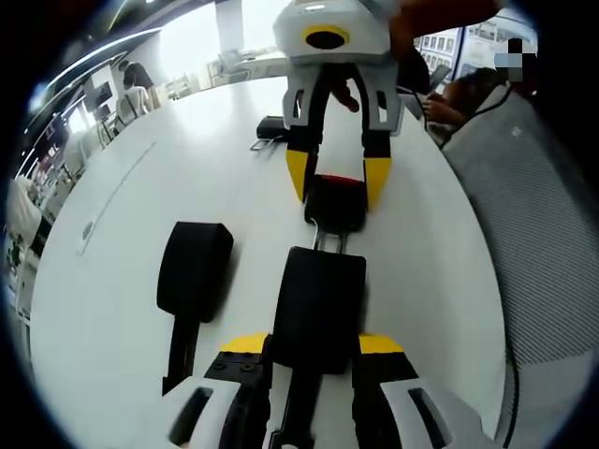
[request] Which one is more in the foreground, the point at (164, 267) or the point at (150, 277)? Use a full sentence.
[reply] Of the point at (150, 277) and the point at (164, 267), the one nearer the lens is the point at (164, 267).
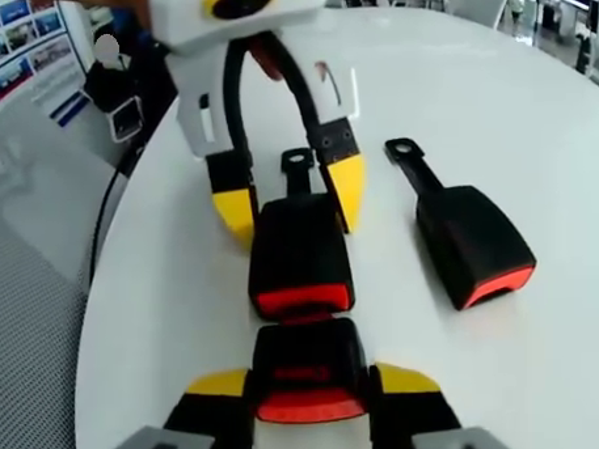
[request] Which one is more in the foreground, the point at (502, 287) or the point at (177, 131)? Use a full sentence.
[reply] Of the point at (177, 131) and the point at (502, 287), the one nearer the lens is the point at (502, 287).
